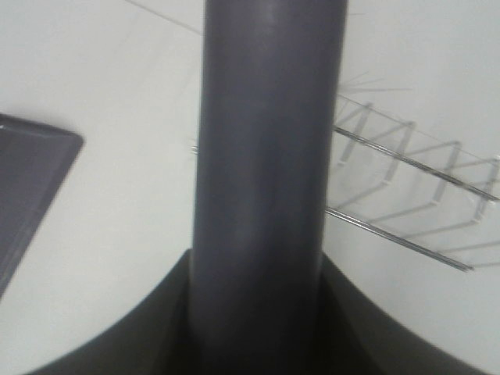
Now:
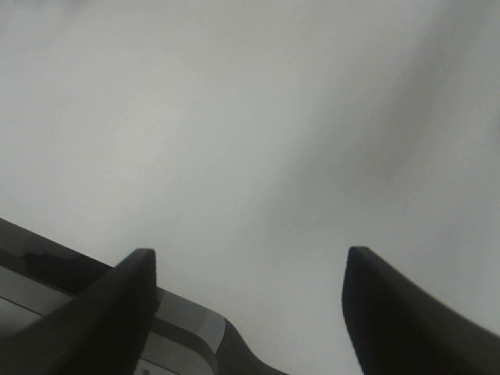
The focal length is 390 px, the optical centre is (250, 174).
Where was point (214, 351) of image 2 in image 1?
out of view
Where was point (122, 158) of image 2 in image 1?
out of view
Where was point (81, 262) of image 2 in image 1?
out of view
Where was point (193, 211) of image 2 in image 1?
out of view
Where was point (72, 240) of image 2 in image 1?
out of view
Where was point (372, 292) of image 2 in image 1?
on the gripper
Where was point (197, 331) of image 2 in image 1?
out of view
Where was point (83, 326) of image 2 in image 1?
on the gripper
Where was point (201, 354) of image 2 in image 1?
out of view
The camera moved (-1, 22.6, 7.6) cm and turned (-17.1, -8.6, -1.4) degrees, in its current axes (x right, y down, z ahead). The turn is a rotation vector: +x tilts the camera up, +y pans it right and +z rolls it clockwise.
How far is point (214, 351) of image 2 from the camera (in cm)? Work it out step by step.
Same point in image 1: out of view, so can't triangulate
Depth ≈ 32.9 cm
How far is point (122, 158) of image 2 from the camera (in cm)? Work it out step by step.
Same point in image 1: out of view, so can't triangulate
Depth ≈ 31.5 cm
